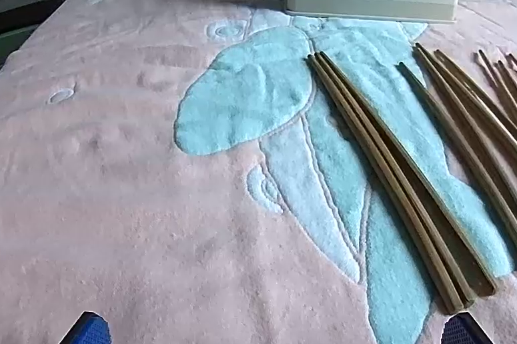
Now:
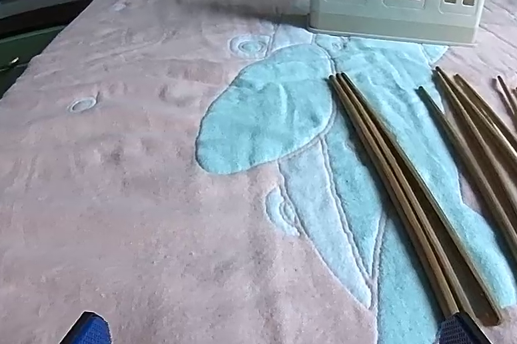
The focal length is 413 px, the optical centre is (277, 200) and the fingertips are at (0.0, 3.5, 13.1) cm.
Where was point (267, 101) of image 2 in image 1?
[246, 82]
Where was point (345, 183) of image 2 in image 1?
[328, 158]
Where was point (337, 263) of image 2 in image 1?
[322, 237]
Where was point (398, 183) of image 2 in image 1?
[382, 156]
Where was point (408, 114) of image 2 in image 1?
[389, 89]
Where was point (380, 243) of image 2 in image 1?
[366, 217]
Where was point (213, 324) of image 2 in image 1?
[196, 305]
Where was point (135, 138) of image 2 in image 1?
[113, 125]
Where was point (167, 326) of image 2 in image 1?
[150, 309]
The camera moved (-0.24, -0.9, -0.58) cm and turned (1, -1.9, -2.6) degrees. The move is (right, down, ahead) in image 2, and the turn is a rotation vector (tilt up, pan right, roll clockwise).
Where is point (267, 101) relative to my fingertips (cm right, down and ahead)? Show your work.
In image 1: (246, 82)
Lens distortion: too large to triangulate
Estimated depth ≈ 31.1 cm
Right of the camera ≈ -0.7 cm
Down from the camera ≈ -7.6 cm
From the fingertips = (right, down, depth) − fingertips = (-0.7, -7.6, 31.1) − (0.0, 3.5, 13.1) = (-0.7, -11.1, 18.0) cm
If I closed now, would that point be between the fingertips? no
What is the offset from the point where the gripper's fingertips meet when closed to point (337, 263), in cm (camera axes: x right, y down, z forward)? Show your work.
In image 1: (322, 237)
Lens distortion: small
With the camera's turn undone = (322, 237) rotated by (-1, 1.9, 2.6) degrees = (334, 247)
Shift in y = 247 − 263 = -16 px
Pixels from centre = 247 − 200 = 47 px
Depth = (focal length × move down − pixels from centre × move ahead) / shift = (413 × (-0.9) − 47 × (-0.58)) / (-16) = (-371.7 − (-27.26)) / (-16) = -344.44 / (-16) = 21.5 cm
Right of the camera = (x − centre x) × depth / focal length = (337 − 277) × 21.5 / 413 = 3.1 cm
Down from the camera = (y − centre y) × depth / focal length = (263 − 200) × 21.5 / 413 = 3.3 cm
From the fingertips = (right, down, depth) − fingertips = (3.1, 3.3, 21.5) − (0.0, 3.5, 13.1) = (3.1, -0.2, 8.4) cm
If I closed now, would that point be between the fingertips? no
